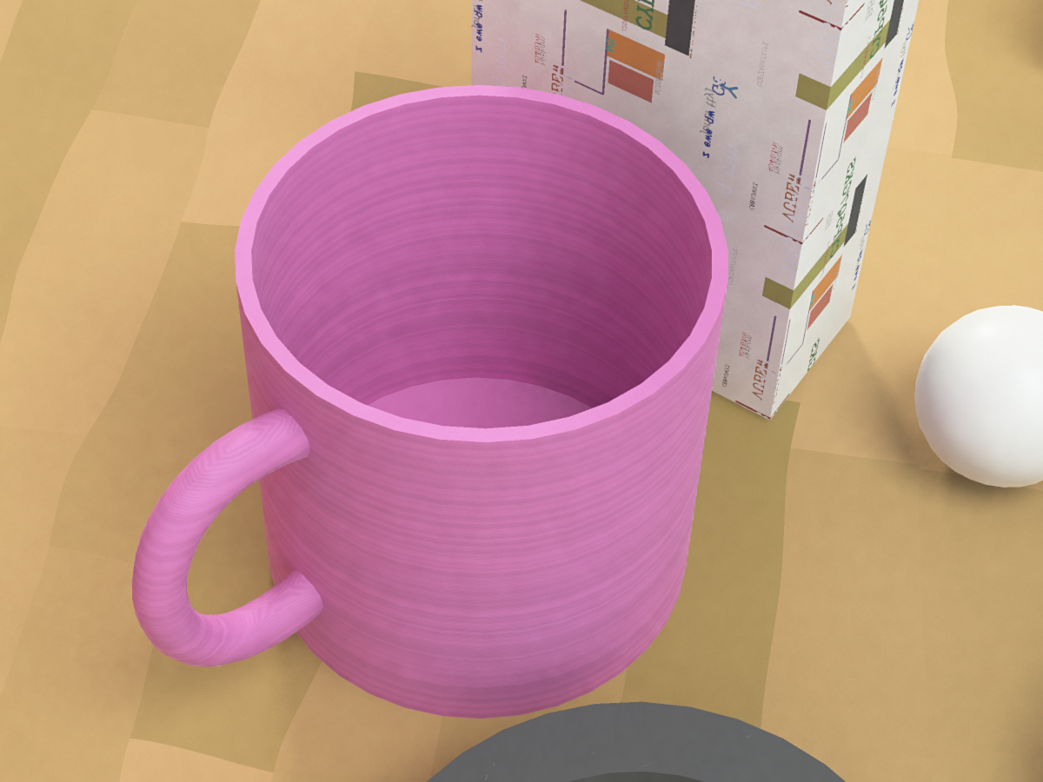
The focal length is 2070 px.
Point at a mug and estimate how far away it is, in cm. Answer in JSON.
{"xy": [461, 323], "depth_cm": 46.1}
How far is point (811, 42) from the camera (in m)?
0.392
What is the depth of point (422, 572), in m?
0.385
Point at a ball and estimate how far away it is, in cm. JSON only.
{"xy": [986, 396], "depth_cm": 43.7}
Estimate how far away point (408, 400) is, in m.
0.471
